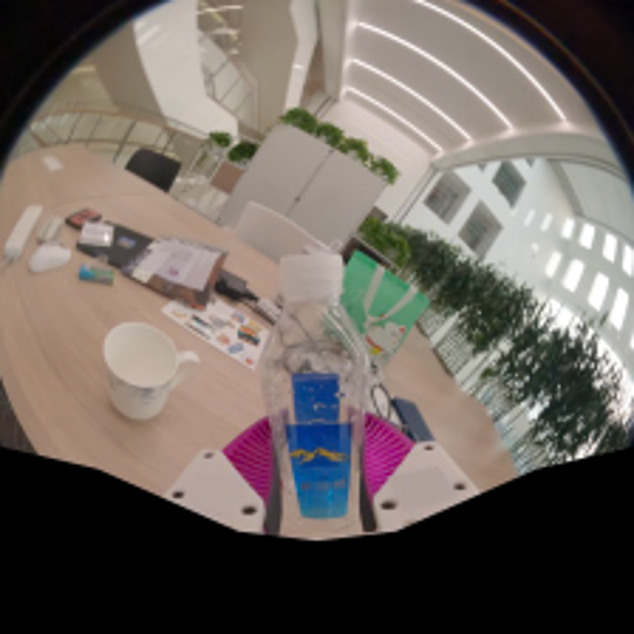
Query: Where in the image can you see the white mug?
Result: 148,366
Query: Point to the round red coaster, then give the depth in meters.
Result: not in frame
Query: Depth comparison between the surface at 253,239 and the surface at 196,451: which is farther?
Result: the surface at 253,239
